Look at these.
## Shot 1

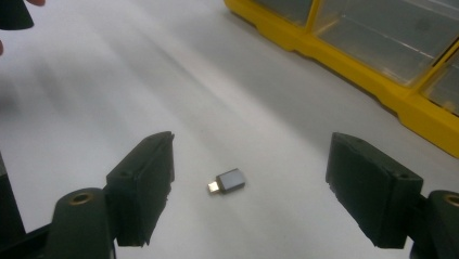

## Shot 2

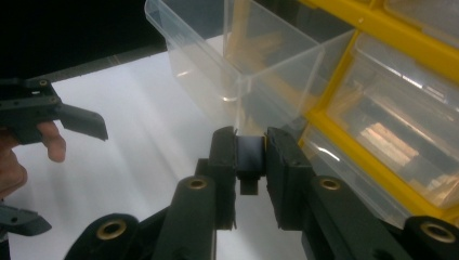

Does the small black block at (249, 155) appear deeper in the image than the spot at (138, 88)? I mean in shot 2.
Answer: nope
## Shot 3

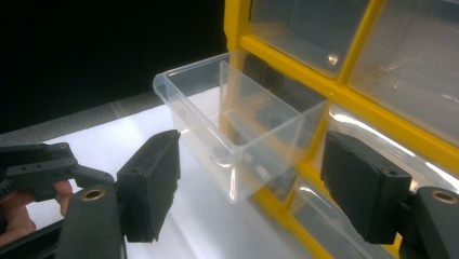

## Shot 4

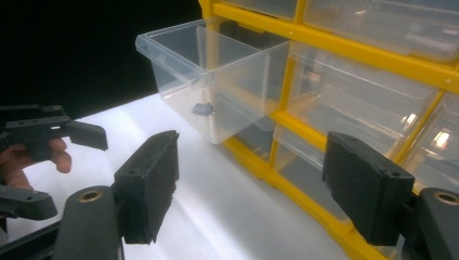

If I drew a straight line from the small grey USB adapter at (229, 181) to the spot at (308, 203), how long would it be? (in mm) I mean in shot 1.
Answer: 62
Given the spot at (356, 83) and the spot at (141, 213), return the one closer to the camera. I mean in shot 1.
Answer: spot at (141, 213)
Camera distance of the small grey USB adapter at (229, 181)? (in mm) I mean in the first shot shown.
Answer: 180
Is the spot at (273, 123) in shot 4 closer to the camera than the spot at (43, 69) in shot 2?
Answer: yep
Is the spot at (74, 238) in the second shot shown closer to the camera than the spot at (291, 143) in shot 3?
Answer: nope
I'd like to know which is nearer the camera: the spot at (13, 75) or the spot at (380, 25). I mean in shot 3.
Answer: spot at (380, 25)
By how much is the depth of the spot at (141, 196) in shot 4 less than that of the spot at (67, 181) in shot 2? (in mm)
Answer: 220
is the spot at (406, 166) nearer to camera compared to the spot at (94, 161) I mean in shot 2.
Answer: yep
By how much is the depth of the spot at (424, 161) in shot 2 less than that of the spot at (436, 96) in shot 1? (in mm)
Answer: 32
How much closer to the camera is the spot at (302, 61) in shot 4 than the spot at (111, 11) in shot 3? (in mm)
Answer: 894
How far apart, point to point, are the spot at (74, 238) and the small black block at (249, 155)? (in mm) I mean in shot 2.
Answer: 257
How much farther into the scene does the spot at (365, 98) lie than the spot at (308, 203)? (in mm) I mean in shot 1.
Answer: 63
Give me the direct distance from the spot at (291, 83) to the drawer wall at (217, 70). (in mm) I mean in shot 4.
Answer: 100
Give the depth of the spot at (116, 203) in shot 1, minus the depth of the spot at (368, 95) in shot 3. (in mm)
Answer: -107
